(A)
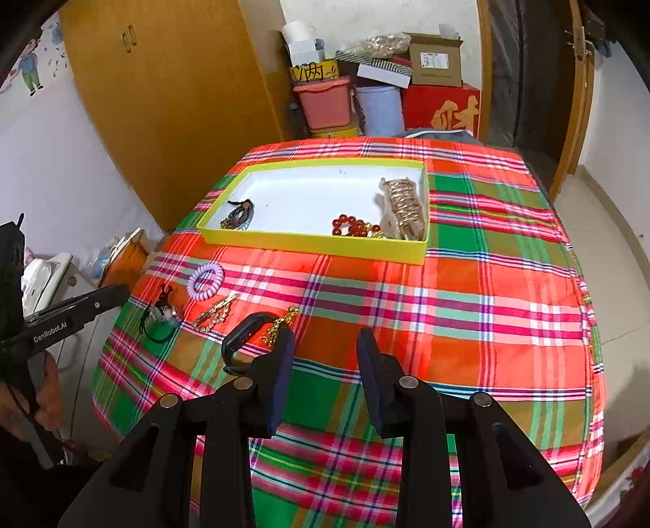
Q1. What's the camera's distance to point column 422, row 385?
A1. 7cm.

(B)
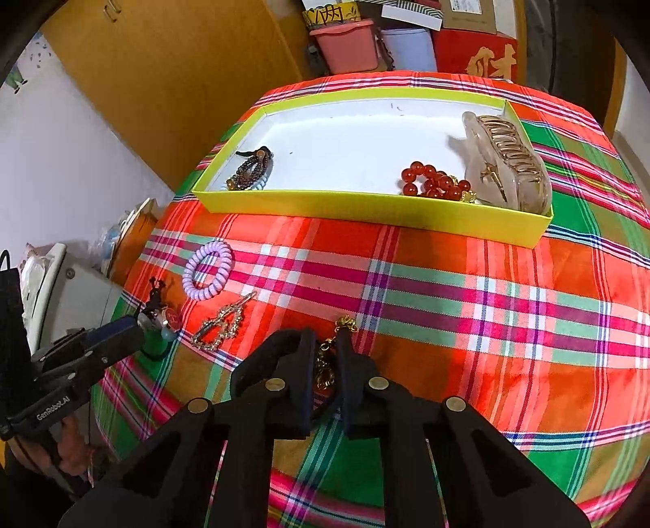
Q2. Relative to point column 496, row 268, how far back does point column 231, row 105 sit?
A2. 50cm.

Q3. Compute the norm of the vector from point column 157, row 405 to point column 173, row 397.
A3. 2cm.

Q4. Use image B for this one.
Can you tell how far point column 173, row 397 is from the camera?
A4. 15cm.

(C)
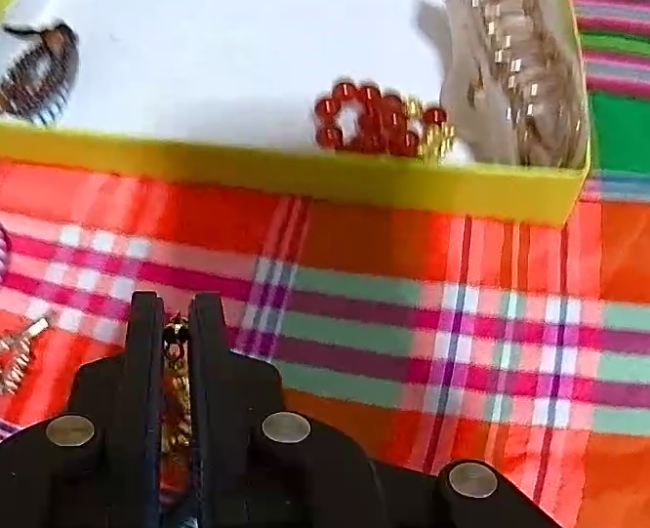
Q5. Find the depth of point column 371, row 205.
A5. 22cm.

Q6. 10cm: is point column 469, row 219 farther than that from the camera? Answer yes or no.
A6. Yes.

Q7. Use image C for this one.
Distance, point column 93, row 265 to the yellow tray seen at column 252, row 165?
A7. 7cm.

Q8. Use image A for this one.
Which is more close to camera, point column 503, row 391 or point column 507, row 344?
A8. Point column 503, row 391.

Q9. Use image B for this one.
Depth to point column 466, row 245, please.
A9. 14cm.

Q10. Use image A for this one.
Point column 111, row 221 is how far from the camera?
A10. 82cm.

